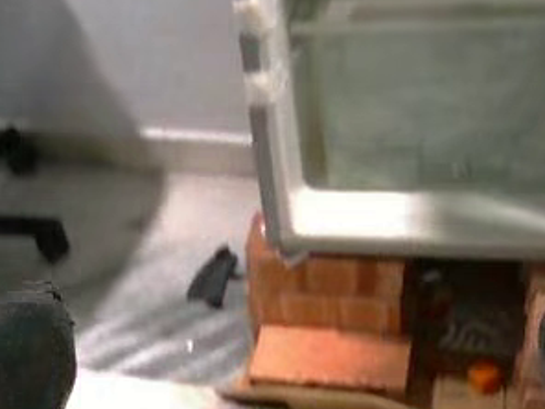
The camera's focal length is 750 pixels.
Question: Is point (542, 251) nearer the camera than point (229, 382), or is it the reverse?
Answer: Point (542, 251)

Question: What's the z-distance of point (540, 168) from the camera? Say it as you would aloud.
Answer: Ninety centimetres

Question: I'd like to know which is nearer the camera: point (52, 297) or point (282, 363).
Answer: Point (52, 297)

